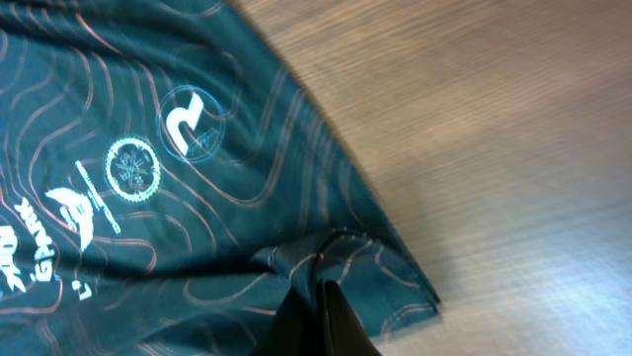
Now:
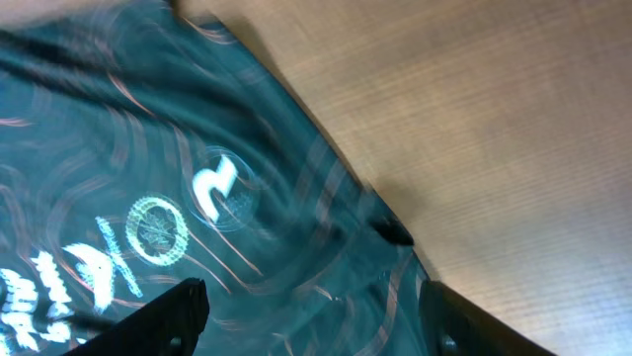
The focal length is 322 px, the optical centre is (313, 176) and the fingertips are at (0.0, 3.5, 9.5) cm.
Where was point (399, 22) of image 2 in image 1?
out of view
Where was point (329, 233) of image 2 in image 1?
[292, 157]
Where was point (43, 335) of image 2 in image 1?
[31, 276]
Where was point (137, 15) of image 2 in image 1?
out of view
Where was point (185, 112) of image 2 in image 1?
[151, 49]
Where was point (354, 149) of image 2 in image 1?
[315, 82]
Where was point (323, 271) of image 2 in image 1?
[292, 192]
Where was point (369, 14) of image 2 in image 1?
out of view
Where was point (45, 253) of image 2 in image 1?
[25, 199]
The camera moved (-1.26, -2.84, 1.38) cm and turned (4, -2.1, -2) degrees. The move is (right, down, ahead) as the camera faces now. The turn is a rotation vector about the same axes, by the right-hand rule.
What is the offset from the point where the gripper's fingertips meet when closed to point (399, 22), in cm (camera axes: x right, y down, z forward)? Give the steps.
Match in image 1: out of view, so can't triangulate
Depth by eye ≈ 16.2 cm
Right of the camera = (x - centre x) * depth / focal length = (399 - 313) * 16.2 / 322 = 4.3 cm
Down from the camera = (y - centre y) * depth / focal length = (22 - 176) * 16.2 / 322 = -7.7 cm
From the fingertips = (right, down, depth) - fingertips = (4.3, -7.7, 16.2) - (0.0, 3.5, 9.5) = (4.3, -11.2, 6.7) cm
Between the fingers? no
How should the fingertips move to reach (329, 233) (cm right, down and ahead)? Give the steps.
Match in image 1: (292, 157)
Lens distortion: small
Without the rotation = (292, 157) rotated by (-4, 2.1, 2) degrees = (304, 179)
Disparity in y = 179 - 233 = -54 px
Pixels from centre = 179 - 176 = 3 px
Depth = (focal length * move down - pixels from centre * move ahead) / disparity = (322 * (-2.84) - 3 * 1.38) / (-54) = (-914.48 - 4.14) / (-54) = -918.62 / (-54) = 17.0 cm
Right of the camera = (x - centre x) * depth / focal length = (329 - 313) * 17.0 / 322 = 0.8 cm
Down from the camera = (y - centre y) * depth / focal length = (233 - 176) * 17.0 / 322 = 3.0 cm
From the fingertips = (right, down, depth) - fingertips = (0.8, 3.0, 17.0) - (0.0, 3.5, 9.5) = (0.8, -0.5, 7.5) cm
Between the fingers? no
